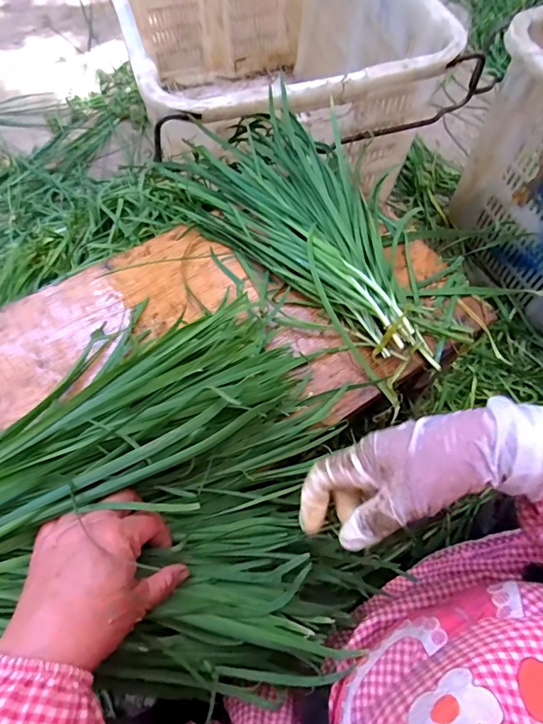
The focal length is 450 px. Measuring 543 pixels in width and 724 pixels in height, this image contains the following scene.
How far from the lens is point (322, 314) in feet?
1.566

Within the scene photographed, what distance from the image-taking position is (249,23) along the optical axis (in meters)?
1.015

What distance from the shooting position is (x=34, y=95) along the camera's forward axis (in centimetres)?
102.0

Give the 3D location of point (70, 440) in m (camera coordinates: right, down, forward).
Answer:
(-0.154, 0.061, 0.344)

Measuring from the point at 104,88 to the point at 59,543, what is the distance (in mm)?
1077

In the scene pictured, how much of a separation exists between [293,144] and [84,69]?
80.9 centimetres

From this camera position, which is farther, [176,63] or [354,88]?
[176,63]

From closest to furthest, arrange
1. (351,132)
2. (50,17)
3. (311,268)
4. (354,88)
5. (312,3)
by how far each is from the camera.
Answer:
(311,268) → (354,88) → (351,132) → (312,3) → (50,17)

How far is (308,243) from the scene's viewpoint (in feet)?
1.571

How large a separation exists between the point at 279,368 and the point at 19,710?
0.934 ft

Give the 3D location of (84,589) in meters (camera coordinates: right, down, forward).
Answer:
(-0.108, 0.132, 0.259)

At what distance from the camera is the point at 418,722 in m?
0.209

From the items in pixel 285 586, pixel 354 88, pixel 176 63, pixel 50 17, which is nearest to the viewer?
pixel 285 586

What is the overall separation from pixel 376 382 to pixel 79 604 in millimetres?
307

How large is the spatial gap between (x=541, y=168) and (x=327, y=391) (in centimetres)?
50.5

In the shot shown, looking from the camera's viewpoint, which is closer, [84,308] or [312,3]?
[84,308]

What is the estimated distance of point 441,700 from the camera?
211 millimetres

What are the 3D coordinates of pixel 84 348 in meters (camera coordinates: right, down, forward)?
(-0.188, -0.013, 0.452)

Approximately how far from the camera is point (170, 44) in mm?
1007

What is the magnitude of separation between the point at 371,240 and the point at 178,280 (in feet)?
0.700

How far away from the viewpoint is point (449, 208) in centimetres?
88.7

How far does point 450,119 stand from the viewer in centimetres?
103.3

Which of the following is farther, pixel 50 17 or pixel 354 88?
pixel 50 17
